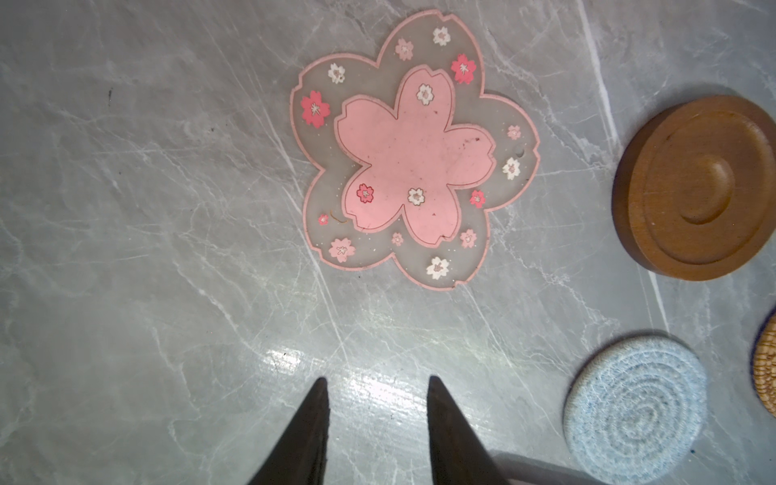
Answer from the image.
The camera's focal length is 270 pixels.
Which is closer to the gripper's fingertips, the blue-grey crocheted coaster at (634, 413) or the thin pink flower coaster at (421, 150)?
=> the thin pink flower coaster
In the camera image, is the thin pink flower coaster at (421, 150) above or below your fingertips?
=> above
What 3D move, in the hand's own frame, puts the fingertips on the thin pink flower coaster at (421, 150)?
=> 0.029 m to the right; 0.057 m up; 0.111 m forward
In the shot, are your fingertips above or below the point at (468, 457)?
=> above
